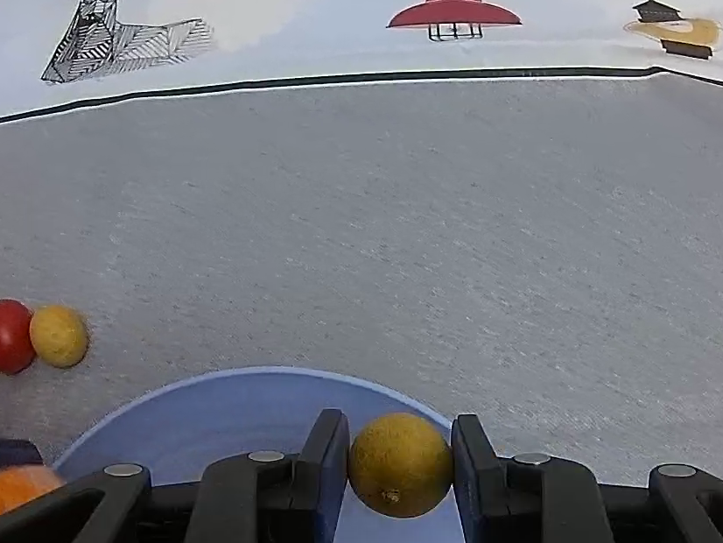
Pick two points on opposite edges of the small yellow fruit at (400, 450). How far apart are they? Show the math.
Real size ~ 2.3 cm
Opposite edges: (400, 412), (400, 518)
Apparent size = 518 - 412 = 106 px
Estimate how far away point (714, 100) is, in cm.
33.4
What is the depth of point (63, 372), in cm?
26.3
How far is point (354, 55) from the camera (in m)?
0.364
